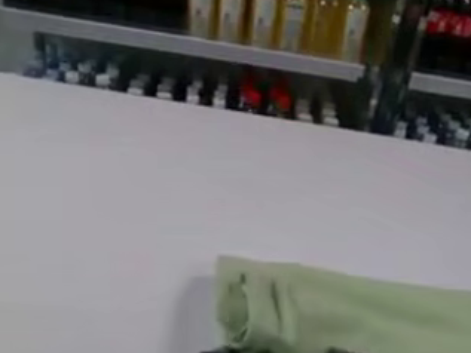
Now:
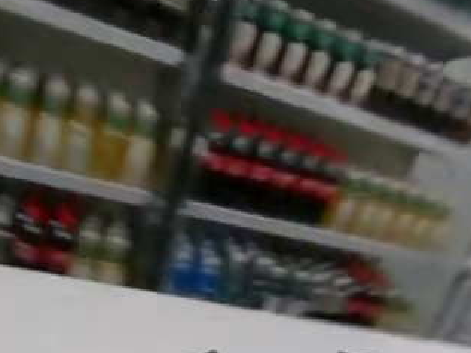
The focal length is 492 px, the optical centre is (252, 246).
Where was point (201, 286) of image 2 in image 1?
hidden
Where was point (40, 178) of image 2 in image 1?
[258, 60]
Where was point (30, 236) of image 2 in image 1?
hidden
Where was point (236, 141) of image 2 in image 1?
out of view
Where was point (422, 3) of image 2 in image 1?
out of view
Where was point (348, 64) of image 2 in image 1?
out of view
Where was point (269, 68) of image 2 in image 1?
out of view
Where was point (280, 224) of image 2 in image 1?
out of view
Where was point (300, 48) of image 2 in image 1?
out of view
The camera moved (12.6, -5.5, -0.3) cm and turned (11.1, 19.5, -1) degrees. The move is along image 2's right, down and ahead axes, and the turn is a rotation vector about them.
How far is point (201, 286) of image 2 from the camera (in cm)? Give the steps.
Match in image 1: hidden, so can't triangulate
Depth ≈ 139.9 cm
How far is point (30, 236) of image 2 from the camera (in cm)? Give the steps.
Match in image 1: hidden, so can't triangulate
Depth ≈ 122.0 cm
